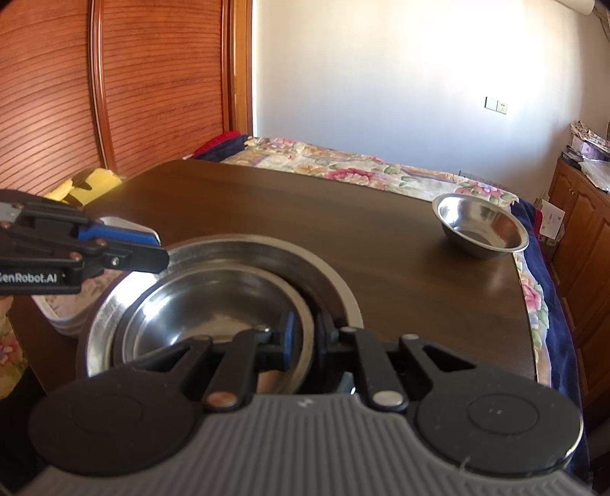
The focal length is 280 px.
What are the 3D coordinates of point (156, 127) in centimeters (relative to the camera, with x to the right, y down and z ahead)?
(-61.1, -50.5, 95.4)

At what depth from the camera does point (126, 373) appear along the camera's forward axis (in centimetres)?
5.8

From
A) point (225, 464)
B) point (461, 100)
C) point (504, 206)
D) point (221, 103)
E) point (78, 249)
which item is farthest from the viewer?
point (461, 100)

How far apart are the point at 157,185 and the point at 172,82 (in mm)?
802

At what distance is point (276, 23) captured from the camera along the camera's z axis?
172.4cm

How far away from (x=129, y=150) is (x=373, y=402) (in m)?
1.149

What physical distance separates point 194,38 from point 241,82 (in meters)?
1.166

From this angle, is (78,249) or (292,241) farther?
(292,241)

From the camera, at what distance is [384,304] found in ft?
0.793

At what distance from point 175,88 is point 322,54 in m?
1.321

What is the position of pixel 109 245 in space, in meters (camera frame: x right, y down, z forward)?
(-0.117, -0.003, 0.138)

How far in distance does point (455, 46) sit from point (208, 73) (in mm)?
1587

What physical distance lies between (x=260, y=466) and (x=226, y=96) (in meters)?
1.505

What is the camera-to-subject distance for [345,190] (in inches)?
16.70

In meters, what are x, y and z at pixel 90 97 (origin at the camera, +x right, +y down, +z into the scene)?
(-0.746, -0.531, 0.644)

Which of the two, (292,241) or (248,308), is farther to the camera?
(292,241)

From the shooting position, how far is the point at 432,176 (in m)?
1.225

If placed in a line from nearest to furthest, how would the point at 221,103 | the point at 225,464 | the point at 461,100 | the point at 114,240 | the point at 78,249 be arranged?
the point at 225,464 < the point at 78,249 < the point at 114,240 < the point at 221,103 < the point at 461,100

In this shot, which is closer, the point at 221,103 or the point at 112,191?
the point at 112,191

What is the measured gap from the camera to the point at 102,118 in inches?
27.76

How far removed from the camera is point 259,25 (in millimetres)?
1782

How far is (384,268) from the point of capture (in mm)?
281

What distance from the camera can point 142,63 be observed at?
75.2 cm
